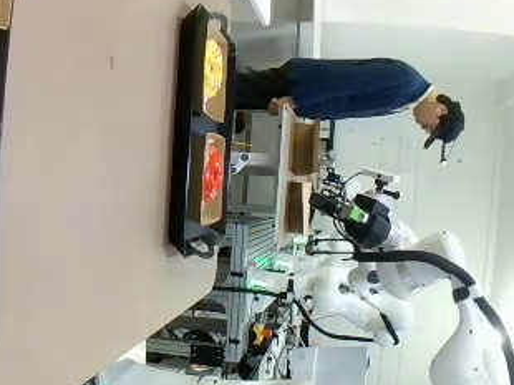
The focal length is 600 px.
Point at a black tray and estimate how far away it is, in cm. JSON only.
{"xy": [194, 239], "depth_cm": 97.6}
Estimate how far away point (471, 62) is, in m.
4.181
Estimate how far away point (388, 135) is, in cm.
456.8
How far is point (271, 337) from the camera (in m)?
3.108
